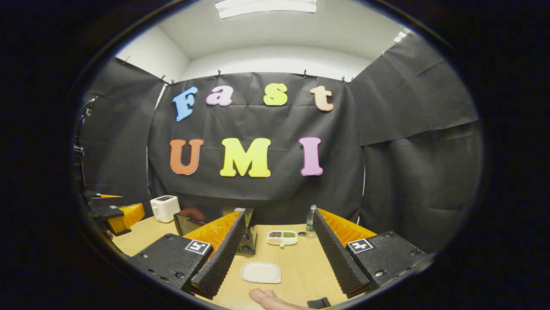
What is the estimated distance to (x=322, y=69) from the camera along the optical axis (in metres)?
1.126

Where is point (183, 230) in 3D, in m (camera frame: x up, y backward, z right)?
(-0.373, -0.428, -0.414)

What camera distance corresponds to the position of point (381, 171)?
74.6cm

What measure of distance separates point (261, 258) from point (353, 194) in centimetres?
84.1

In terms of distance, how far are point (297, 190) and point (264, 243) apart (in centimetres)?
46.7

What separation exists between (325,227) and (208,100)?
1215 mm

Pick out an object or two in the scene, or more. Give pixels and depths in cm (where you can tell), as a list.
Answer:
- divided dish (282,237): 66.9 cm
- bare white plate (260,272)

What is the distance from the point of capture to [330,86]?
1074mm

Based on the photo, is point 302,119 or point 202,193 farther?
point 302,119

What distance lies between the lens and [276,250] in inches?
21.05

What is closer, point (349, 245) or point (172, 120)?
point (349, 245)

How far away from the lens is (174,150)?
87.6 centimetres

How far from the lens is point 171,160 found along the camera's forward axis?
865mm

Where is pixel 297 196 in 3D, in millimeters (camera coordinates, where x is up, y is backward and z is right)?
(-305, -927, 155)

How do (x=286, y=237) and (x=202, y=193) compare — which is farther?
(x=202, y=193)

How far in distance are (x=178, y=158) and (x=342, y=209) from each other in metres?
1.350

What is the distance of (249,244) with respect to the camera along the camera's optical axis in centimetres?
47.7

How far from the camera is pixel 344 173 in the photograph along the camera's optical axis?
3.140 ft
